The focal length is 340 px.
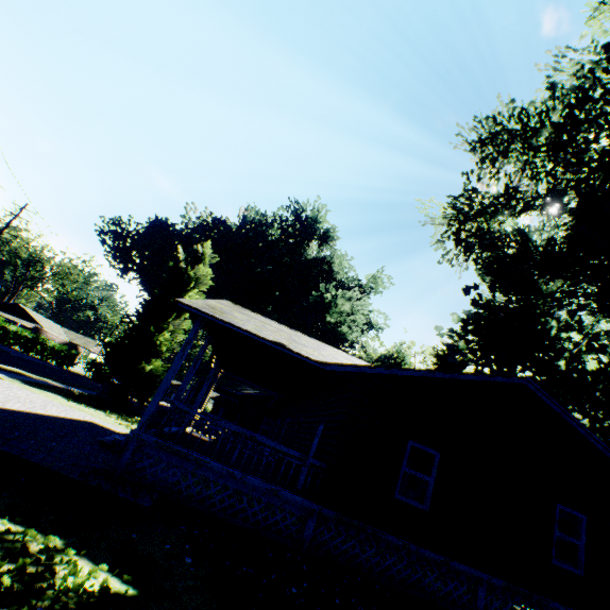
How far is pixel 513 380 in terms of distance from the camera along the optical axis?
1054cm

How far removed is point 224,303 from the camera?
14082 millimetres

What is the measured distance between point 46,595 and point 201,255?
25.5 metres

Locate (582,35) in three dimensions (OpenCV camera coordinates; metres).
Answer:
(15.00, -14.51, 17.82)

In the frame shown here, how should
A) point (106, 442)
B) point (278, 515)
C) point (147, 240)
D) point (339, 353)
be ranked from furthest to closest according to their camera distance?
point (147, 240) → point (339, 353) → point (106, 442) → point (278, 515)

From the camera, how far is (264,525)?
8.64m

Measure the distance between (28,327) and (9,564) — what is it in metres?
76.2

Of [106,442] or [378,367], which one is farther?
[106,442]

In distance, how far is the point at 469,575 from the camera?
29.7 ft

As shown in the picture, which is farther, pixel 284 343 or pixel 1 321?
pixel 1 321

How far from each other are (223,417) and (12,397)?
4832 centimetres

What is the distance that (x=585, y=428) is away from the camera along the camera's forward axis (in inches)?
407

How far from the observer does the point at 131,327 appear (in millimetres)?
24108

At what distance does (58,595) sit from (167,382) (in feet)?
19.5

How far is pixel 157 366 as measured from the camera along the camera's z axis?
23208 millimetres

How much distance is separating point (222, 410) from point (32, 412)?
53720 mm

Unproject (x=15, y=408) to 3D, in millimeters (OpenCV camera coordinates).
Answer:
(-9330, 3345, 11332)

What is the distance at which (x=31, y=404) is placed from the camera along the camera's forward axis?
43.2 ft

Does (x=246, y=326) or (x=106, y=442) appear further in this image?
(x=106, y=442)

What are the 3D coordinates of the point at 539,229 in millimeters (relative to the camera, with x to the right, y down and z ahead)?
(12867, -4170, 18178)

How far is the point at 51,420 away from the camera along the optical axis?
465 inches

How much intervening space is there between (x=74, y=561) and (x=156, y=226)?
49.0 metres

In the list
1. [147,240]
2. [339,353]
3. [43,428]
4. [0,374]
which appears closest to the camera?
[43,428]
